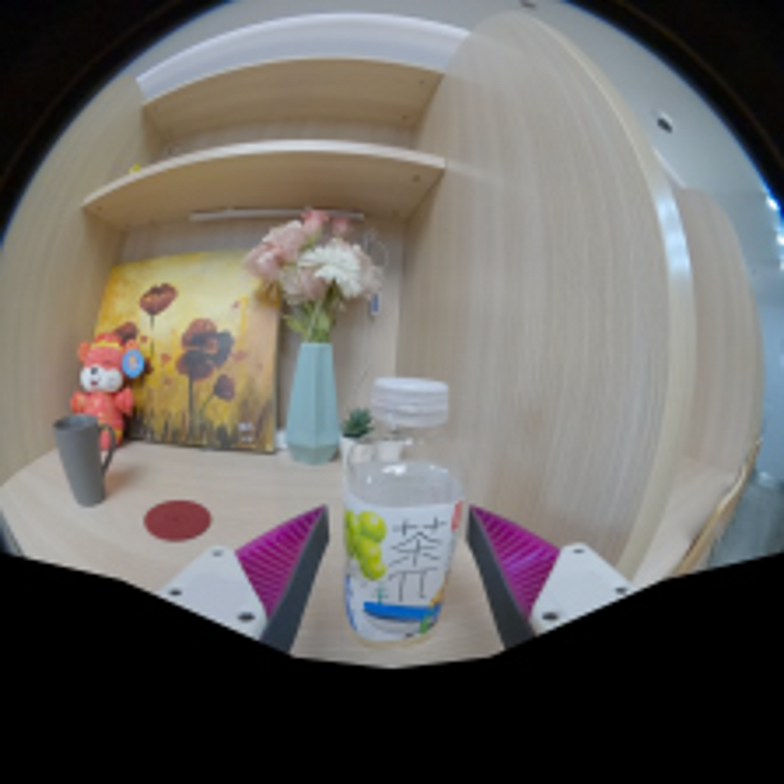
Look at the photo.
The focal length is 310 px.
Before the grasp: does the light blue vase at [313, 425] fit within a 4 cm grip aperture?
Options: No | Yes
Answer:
No
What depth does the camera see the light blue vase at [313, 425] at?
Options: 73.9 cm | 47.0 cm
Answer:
47.0 cm
